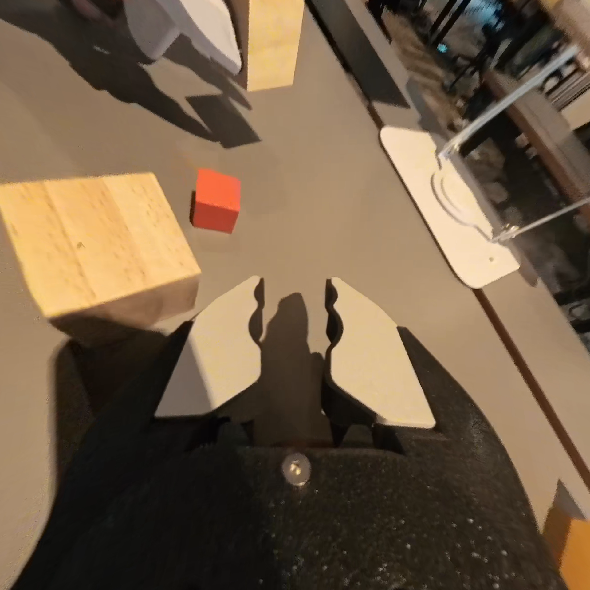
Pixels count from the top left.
Prompt: How far is the point at column 386, row 419 from me, looking through this camera?
Response: It's about 6.1 cm away.

Prompt: At what distance from the camera does the point at column 426, row 235 appear?
Response: 27.4 cm.

Prompt: The point at column 119, row 30 — depth?
Response: About 19.6 cm.

Prompt: Estimate the depth separation of the point at column 360, row 29 relative to the point at column 24, row 119.
Response: It's 26.5 cm deeper.

Prompt: For this photo, is the point at column 323, row 208 or the point at column 123, row 320 closer to the camera?
Response: The point at column 123, row 320 is closest.

Prompt: In the actual world, the point at column 24, row 119 is how far from the point at column 360, row 29?
Response: Just about 50.4 cm.

